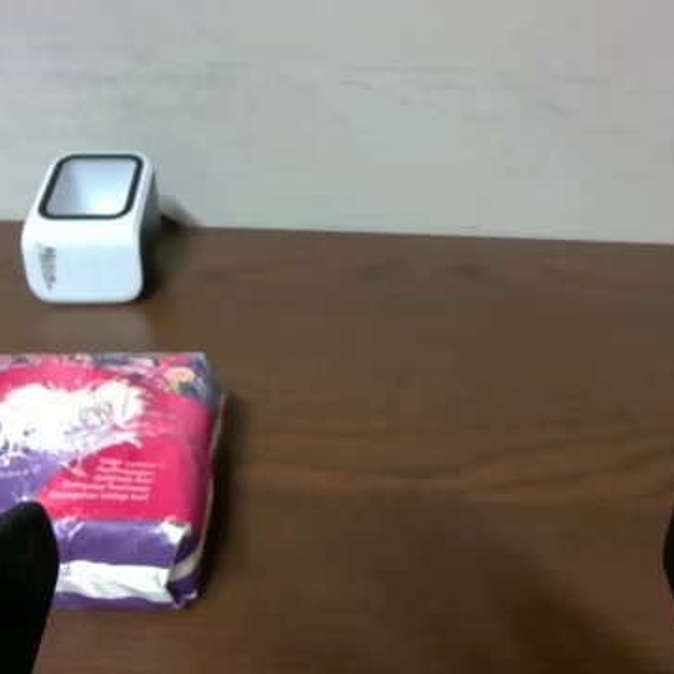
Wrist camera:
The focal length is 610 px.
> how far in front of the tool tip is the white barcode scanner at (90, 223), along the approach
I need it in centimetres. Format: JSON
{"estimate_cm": 37.1}
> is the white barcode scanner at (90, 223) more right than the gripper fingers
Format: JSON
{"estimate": false}
